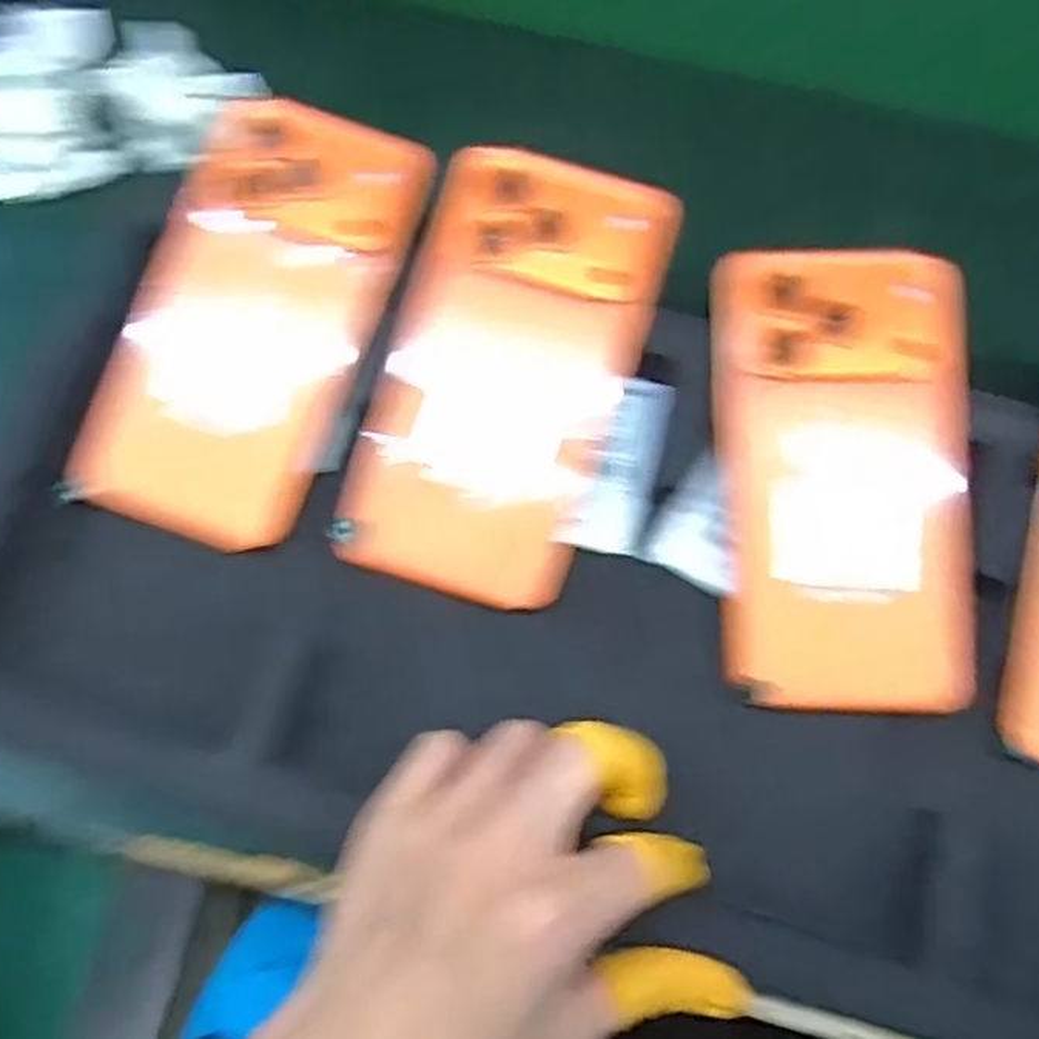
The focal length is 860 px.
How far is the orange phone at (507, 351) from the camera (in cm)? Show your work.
Opposite edges: (574, 163), (432, 589)
True size across the view ≈ 16.4 cm
Size in the image = √((574 - 432)² + (589 - 163)²) = 449 px
Depth = focal length × true size / size in the image = 860 × 16.4 / 449 = 31.4 cm
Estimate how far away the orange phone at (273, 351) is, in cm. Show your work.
Opposite edges: (335, 116), (167, 531)
True size across the view ≈ 16.6 cm
Size in the image = √((335 - 167)² + (531 - 116)²) = 448 px
Depth = focal length × true size / size in the image = 860 × 16.6 / 448 = 31.9 cm
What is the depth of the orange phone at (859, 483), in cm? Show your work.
Opposite edges: (835, 251), (850, 712)
True size across the view ≈ 16.4 cm
Size in the image = √((850 - 835)² + (712 - 251)²) = 461 px
Depth = focal length × true size / size in the image = 860 × 16.4 / 461 = 30.6 cm
